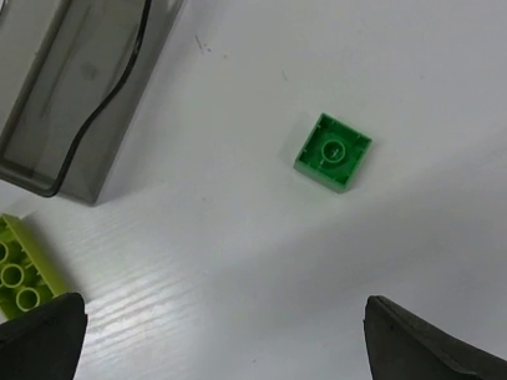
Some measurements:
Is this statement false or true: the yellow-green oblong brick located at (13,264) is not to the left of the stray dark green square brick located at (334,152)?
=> False.
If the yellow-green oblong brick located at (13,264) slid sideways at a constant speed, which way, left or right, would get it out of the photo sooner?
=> Left.
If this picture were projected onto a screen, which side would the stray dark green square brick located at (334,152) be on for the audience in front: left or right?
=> Right.
